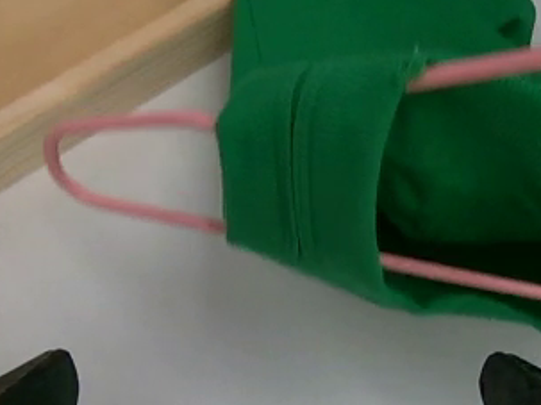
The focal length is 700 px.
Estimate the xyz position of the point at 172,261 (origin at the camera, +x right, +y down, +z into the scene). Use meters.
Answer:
(-0.061, 0.037, 0.435)

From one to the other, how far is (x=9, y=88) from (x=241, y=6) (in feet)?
0.536

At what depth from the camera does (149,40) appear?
44.4 centimetres

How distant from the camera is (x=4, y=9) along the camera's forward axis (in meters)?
0.503

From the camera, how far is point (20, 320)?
41.2 centimetres

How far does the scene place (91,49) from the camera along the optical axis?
1.623ft

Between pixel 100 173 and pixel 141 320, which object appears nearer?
pixel 141 320

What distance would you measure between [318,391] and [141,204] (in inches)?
6.39

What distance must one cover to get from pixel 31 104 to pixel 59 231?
7.8cm

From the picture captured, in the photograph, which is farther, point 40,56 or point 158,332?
point 40,56

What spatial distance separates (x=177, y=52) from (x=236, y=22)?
0.146 ft

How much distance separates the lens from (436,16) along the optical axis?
0.456 m

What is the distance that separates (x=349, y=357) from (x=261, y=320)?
0.058 metres

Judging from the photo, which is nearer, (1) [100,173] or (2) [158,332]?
(2) [158,332]

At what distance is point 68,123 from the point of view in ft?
1.384

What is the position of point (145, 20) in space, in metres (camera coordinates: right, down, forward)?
(-0.087, -0.126, 0.508)

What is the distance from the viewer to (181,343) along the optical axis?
0.412m

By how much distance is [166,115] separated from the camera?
44.4 centimetres

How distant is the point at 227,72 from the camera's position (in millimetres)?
499

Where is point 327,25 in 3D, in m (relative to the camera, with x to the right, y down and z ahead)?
(0.035, -0.106, 0.438)

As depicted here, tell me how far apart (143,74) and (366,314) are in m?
0.209
